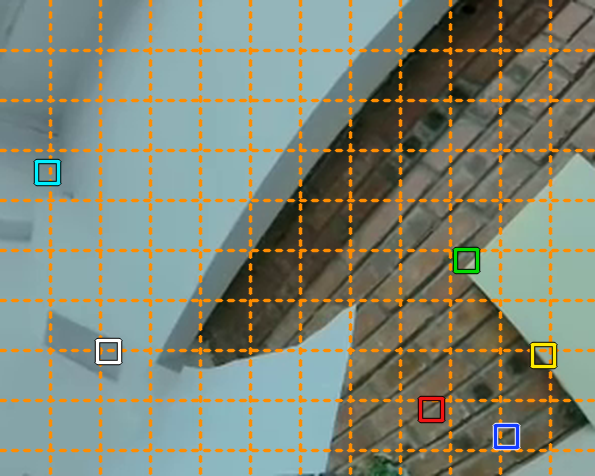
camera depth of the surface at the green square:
478 mm
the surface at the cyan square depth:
1234 mm
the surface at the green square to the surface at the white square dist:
867 mm
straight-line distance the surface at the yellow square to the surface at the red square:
222 mm
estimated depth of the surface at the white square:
713 mm
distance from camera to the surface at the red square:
453 mm
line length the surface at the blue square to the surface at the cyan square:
1836 mm
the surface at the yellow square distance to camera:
326 mm
